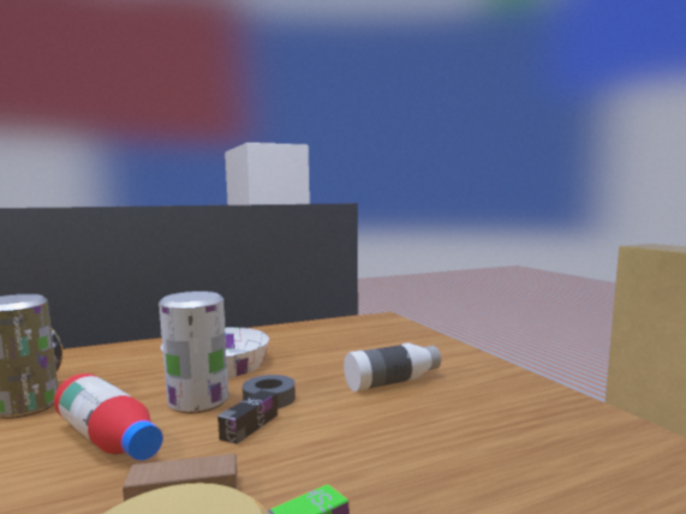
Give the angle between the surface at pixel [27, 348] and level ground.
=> around 90°
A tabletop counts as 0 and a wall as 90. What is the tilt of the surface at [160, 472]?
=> around 0°
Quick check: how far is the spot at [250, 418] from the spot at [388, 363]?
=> around 7.1 inches
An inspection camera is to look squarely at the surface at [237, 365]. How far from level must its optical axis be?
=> around 17°
